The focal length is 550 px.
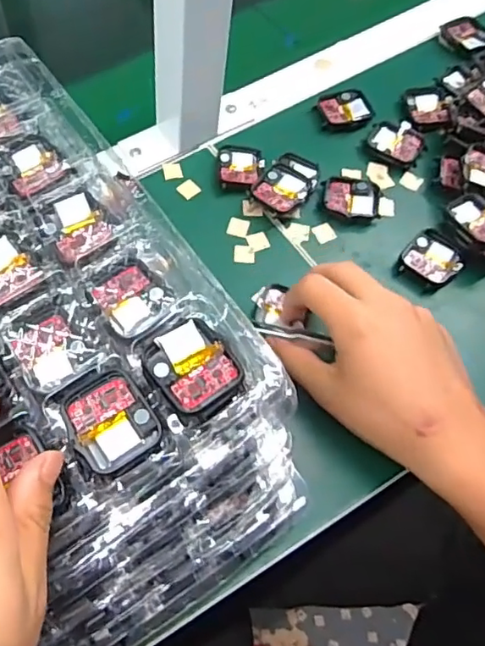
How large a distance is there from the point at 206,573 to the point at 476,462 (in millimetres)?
157

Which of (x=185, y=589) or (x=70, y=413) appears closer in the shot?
(x=70, y=413)

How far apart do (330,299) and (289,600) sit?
29.7 centimetres

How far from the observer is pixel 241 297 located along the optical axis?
1.346 ft

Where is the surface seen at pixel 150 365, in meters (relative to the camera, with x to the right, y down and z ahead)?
(-0.045, 0.020, 0.257)

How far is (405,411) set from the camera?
0.324 meters

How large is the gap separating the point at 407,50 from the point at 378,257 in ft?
0.772

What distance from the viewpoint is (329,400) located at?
356mm

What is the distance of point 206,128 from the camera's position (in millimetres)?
464

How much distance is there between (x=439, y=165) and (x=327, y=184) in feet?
0.310

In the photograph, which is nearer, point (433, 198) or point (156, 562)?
point (156, 562)

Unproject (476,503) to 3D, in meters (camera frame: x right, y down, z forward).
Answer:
(0.123, 0.099, 0.327)

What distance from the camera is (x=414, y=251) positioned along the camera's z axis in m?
0.445

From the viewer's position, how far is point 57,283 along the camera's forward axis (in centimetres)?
27.6

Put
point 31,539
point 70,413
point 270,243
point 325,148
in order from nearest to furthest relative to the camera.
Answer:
point 31,539, point 70,413, point 270,243, point 325,148

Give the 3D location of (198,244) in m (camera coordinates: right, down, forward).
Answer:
(-0.037, -0.062, 0.434)

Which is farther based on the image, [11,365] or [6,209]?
[6,209]

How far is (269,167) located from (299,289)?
0.143 metres

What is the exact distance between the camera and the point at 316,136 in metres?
0.492

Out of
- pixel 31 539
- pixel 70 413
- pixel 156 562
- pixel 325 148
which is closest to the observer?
pixel 31 539

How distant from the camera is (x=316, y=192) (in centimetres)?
46.3

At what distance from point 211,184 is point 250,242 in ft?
0.206

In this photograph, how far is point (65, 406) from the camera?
9.59 inches
